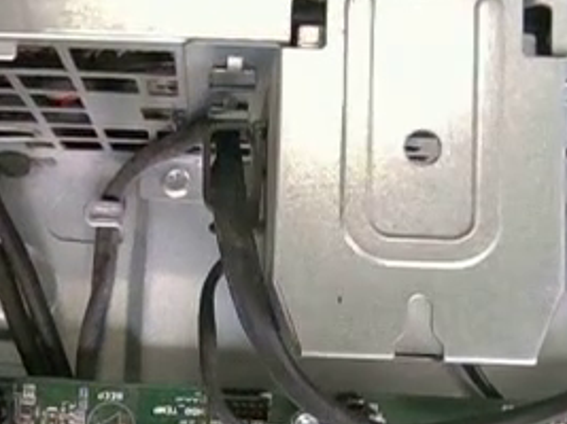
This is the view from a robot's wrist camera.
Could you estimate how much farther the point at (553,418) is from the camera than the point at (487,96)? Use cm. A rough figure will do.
7

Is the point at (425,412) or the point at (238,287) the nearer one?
point at (238,287)

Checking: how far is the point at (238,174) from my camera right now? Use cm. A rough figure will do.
16

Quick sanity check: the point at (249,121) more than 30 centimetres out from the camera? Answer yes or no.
no

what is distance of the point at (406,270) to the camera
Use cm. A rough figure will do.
14

